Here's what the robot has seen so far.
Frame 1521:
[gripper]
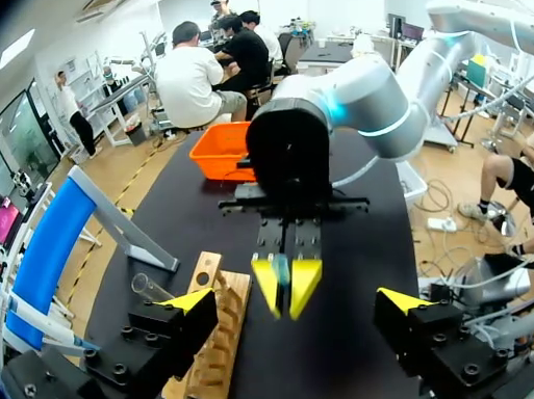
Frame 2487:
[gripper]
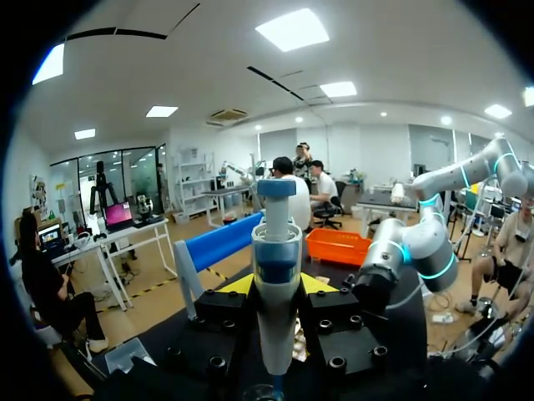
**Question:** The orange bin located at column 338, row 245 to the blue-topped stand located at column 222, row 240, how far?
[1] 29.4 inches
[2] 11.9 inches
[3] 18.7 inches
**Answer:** 3

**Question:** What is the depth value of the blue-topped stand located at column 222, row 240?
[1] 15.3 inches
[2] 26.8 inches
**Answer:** 1

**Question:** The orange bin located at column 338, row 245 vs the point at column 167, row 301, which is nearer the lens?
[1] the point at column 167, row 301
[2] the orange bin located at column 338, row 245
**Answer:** 2

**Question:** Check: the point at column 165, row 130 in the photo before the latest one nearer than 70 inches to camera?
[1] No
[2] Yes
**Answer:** 1

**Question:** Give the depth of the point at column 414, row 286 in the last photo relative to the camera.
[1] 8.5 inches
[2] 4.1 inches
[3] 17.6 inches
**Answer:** 3

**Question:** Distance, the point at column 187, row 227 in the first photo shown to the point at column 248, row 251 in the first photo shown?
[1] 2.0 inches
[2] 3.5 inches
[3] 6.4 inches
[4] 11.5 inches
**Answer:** 3

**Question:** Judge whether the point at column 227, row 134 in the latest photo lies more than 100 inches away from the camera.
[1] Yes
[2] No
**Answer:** 1

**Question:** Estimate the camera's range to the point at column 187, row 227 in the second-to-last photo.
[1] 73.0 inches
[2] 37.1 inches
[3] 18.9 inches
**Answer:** 3

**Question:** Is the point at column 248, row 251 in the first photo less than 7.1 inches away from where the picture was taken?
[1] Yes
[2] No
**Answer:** 2

